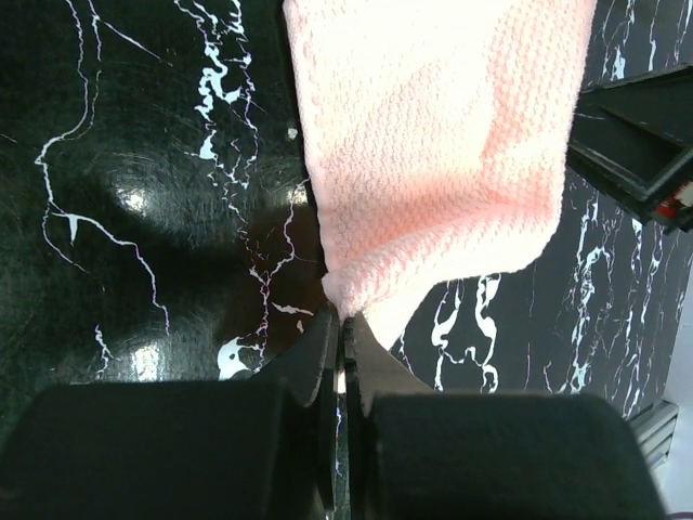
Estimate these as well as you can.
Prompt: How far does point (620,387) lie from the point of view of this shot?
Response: 45.3 centimeters

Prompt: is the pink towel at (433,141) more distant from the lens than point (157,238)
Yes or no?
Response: yes

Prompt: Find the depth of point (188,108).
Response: 15.2 centimeters

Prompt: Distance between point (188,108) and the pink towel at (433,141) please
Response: 10.9 centimeters

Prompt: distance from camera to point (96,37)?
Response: 13.2 centimeters

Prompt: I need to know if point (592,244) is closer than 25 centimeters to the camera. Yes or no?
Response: no

